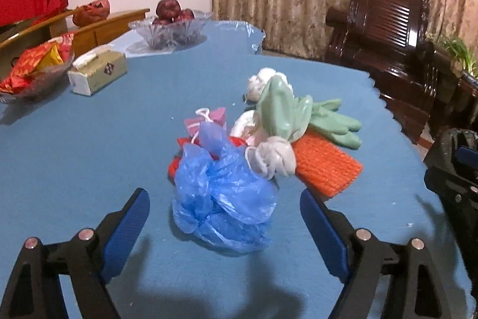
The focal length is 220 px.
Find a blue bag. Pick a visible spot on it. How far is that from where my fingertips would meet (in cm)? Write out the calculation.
Where the fingertips would meet: at (224, 191), depth ≈ 13.1 cm
Blue bag: at (222, 203), depth ≈ 14.2 cm
Forward = object depth − fingertip depth = 14.2 − 13.1 = 1.1 cm
Right of the fingertips ≈ -0.1 cm
Down from the fingertips ≈ 1.1 cm
Total distance = √(forward² + right² + down²) = √(1.1² + (-0.1)² + 1.1²) = 1.6 cm
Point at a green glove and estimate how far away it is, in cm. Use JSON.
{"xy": [285, 116], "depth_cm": 18.6}
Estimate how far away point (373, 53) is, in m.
1.262
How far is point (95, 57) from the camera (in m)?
0.387
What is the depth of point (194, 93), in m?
0.365
